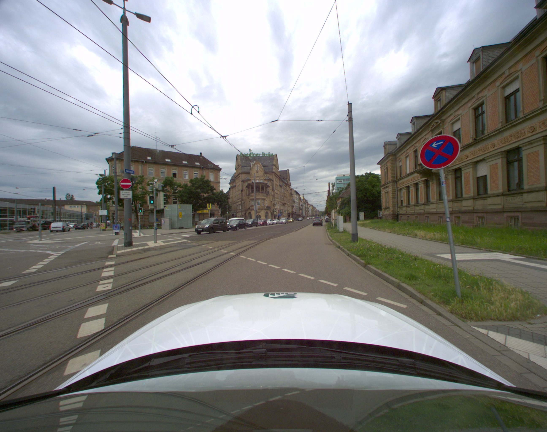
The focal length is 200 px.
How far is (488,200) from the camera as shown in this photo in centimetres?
1444

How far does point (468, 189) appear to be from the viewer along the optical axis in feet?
54.0

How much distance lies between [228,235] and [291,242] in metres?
9.16

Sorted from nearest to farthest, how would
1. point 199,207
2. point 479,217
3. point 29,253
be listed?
point 29,253 < point 479,217 < point 199,207

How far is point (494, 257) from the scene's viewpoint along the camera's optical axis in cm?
618

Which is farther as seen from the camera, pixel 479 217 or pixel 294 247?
pixel 479 217

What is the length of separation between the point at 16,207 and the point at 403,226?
83.0m

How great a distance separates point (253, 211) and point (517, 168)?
54399 mm

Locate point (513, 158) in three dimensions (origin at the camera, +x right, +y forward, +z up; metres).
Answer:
(15.19, 13.18, 3.58)

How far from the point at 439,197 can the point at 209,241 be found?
73.7 ft

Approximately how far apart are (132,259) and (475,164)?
908 inches

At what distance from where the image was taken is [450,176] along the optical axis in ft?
61.1

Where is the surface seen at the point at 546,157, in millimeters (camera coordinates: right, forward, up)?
(14112, 10722, 2976)

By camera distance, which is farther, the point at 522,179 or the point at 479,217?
the point at 479,217

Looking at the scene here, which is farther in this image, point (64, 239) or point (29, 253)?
point (64, 239)

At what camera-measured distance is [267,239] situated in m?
14.8

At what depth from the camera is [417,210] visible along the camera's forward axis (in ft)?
83.4

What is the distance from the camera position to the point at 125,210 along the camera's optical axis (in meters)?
45.6

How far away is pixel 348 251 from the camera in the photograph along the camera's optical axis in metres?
8.26

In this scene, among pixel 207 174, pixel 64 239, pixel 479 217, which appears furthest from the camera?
pixel 207 174

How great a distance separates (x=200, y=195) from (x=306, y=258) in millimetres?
45632

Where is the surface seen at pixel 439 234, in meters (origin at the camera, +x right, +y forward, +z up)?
(8.58, 10.87, -1.03)

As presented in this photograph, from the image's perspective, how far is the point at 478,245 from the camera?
314 inches
